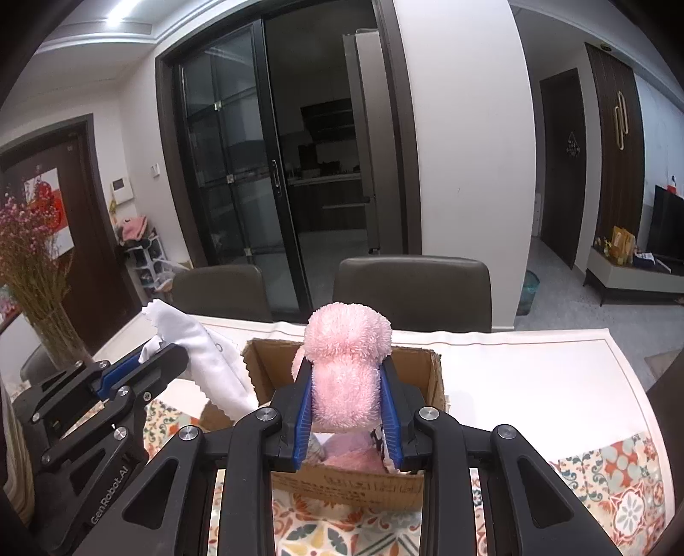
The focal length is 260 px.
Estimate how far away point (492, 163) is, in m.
0.958
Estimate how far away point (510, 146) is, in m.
0.886
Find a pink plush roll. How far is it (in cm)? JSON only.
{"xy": [347, 340], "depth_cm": 10.0}
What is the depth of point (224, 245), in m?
1.711
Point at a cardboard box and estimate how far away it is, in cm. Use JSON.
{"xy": [267, 358], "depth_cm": 33.3}
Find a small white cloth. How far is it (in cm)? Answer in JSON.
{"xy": [217, 367], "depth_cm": 13.5}
